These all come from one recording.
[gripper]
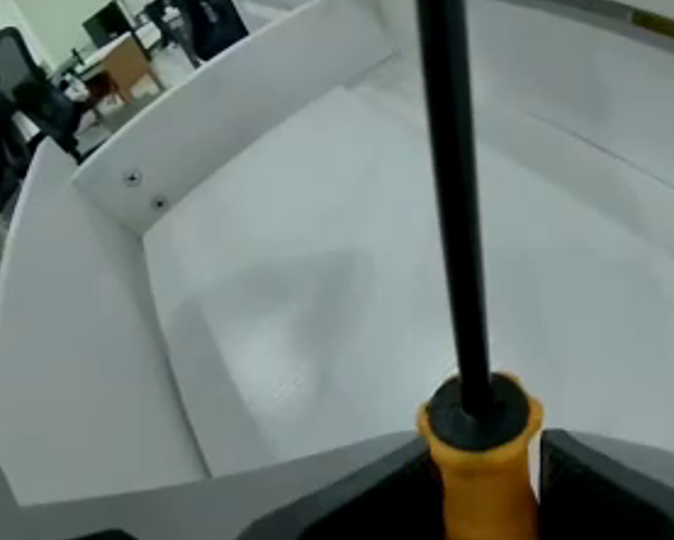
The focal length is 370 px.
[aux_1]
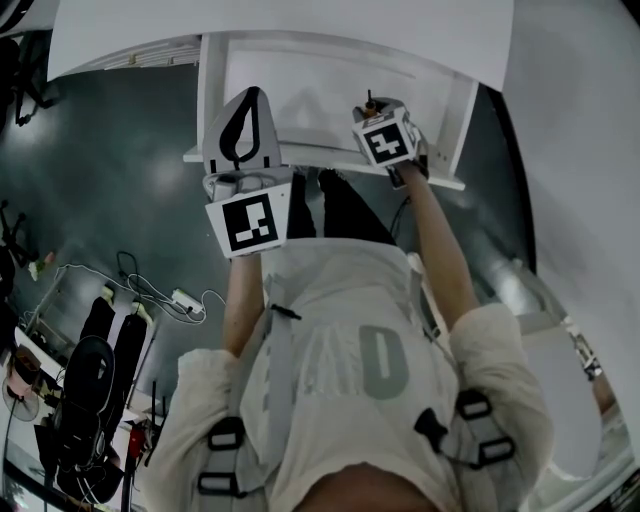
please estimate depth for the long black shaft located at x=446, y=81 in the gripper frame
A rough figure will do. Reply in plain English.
The scene depth at the long black shaft located at x=446, y=81 in the gripper frame is 2 inches.
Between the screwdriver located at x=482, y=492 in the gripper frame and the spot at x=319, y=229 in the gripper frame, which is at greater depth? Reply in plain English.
For the screwdriver located at x=482, y=492 in the gripper frame versus the spot at x=319, y=229 in the gripper frame, the deeper object is the spot at x=319, y=229 in the gripper frame.
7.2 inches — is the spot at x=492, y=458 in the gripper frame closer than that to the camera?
yes
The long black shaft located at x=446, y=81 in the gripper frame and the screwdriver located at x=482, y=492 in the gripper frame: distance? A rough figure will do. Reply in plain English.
Measured point to point, the long black shaft located at x=446, y=81 in the gripper frame and the screwdriver located at x=482, y=492 in the gripper frame are 4 inches apart.
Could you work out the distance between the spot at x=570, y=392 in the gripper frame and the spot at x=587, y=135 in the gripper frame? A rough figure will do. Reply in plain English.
Measured in 3D, the distance from the spot at x=570, y=392 in the gripper frame to the spot at x=587, y=135 in the gripper frame is 6 inches.
